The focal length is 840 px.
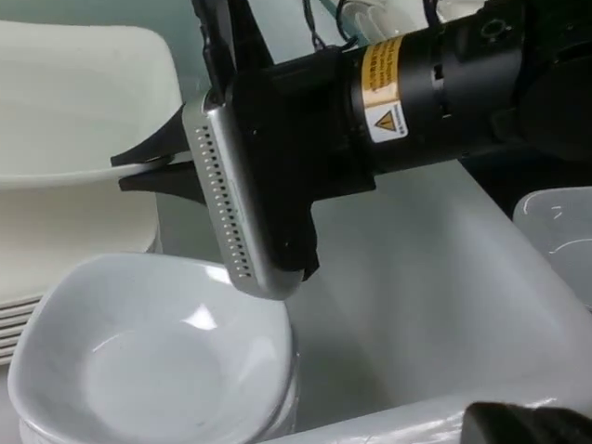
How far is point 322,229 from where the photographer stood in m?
0.56

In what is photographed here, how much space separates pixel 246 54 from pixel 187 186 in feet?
0.32

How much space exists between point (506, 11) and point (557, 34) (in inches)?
1.12

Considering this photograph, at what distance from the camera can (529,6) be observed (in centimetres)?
31.9

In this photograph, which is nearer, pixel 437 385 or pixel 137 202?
pixel 437 385

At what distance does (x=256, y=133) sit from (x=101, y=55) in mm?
314

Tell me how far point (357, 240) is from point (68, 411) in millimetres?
214

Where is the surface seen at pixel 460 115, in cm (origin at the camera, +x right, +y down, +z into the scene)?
(6.3, -4.1, 33.2)

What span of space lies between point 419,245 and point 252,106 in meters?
0.15

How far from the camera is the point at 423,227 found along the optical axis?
1.447 feet

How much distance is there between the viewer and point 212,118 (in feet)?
1.07

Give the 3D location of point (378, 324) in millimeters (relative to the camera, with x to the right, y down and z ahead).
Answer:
(49, 61, 502)

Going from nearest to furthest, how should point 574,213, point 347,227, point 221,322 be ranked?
point 221,322 → point 347,227 → point 574,213

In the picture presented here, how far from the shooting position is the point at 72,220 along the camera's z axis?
521 mm

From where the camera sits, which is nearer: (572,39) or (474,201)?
(572,39)

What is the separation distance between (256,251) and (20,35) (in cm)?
34.9

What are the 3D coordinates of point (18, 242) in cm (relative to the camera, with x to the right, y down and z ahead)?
(-17.1, 1.3, 50.5)

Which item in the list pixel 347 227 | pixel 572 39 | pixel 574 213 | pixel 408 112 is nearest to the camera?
pixel 572 39

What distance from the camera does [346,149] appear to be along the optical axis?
0.36 metres

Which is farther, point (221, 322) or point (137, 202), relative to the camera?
point (137, 202)

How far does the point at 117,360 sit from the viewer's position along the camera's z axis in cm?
40.1

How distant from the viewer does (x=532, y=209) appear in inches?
23.53

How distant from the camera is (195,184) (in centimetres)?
41.1
